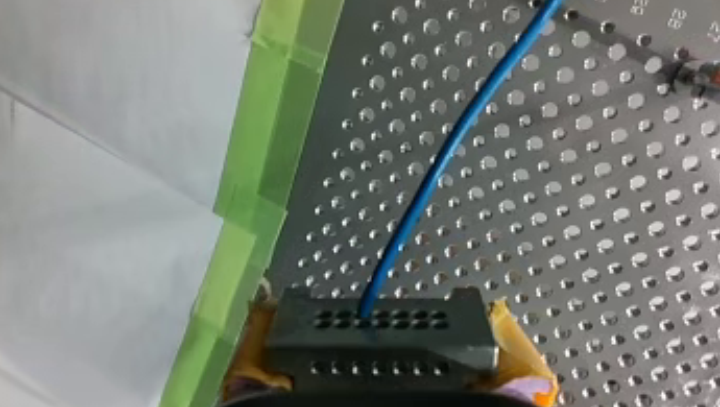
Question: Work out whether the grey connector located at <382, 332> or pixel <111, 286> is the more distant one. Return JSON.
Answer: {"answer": "pixel <111, 286>"}

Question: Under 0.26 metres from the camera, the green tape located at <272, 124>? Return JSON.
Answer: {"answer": false}

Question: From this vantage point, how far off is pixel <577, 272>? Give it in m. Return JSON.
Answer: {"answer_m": 0.370}

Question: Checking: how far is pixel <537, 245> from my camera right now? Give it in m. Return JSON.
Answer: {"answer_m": 0.374}

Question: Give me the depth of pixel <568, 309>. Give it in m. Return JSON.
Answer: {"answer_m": 0.377}

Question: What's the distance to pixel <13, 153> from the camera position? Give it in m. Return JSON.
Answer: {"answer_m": 0.490}

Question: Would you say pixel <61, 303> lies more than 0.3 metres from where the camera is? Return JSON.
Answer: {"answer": true}

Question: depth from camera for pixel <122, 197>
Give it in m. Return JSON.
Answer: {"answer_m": 0.463}

